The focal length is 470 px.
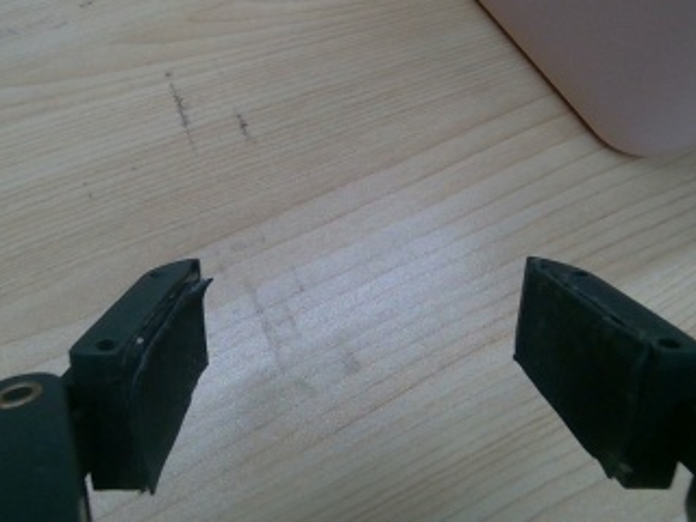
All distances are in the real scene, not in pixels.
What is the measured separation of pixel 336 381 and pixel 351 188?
7.1 cm

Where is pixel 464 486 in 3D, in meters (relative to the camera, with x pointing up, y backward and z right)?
(-0.068, -0.144, 0.035)

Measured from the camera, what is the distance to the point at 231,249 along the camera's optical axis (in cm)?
16.6

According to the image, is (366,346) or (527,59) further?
(527,59)

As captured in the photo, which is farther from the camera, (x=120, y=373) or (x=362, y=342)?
(x=362, y=342)

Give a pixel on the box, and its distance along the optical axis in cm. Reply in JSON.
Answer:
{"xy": [657, 64], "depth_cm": 15.4}

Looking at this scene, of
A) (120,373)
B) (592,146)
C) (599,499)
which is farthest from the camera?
(592,146)

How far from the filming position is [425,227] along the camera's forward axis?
0.174 meters

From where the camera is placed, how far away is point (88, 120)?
0.594 ft

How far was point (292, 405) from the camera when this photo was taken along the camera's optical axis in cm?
14.9

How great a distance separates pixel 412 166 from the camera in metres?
0.183

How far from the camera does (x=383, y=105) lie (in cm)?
19.2

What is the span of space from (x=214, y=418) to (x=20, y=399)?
0.089m

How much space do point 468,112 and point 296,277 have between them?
9.8cm

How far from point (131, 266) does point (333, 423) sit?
8.8 centimetres

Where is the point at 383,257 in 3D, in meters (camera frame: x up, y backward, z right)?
(0.001, -0.169, 0.012)

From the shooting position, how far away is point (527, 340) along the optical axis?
103 mm

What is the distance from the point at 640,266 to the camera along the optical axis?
6.84 inches
